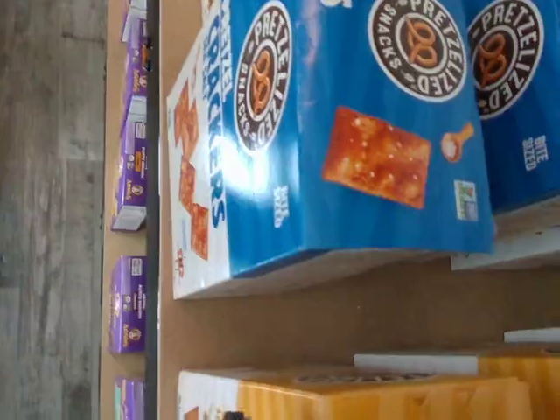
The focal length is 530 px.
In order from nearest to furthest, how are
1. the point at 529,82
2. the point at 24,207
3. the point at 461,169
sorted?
the point at 461,169, the point at 529,82, the point at 24,207

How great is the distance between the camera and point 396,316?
1.310 feet

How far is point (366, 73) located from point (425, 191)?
0.136 feet

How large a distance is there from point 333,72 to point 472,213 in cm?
6.4

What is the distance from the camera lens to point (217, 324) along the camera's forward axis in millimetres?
347

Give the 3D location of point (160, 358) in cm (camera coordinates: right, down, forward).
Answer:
(-7.9, 8.7, 33.1)

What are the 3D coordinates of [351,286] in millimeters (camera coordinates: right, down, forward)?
(47, 50, 391)

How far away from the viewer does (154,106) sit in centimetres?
40.7

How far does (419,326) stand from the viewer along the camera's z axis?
0.404 meters

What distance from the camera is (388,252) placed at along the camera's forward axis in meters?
0.168

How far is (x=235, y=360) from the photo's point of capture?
34.7cm

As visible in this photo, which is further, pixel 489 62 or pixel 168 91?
pixel 168 91

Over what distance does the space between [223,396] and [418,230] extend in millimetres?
123

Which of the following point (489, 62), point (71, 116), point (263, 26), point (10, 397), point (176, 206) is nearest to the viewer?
point (263, 26)

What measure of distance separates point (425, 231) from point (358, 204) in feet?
0.076

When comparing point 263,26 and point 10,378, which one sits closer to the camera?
point 263,26

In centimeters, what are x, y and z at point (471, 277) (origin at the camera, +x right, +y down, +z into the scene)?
(15.0, 4.7, 43.2)

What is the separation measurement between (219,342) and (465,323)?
0.199m

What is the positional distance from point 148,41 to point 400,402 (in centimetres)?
37.1

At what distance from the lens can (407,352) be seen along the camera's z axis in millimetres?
354

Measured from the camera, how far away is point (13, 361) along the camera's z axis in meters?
0.921

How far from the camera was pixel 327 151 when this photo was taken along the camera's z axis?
158 millimetres

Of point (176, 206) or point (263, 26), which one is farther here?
point (176, 206)
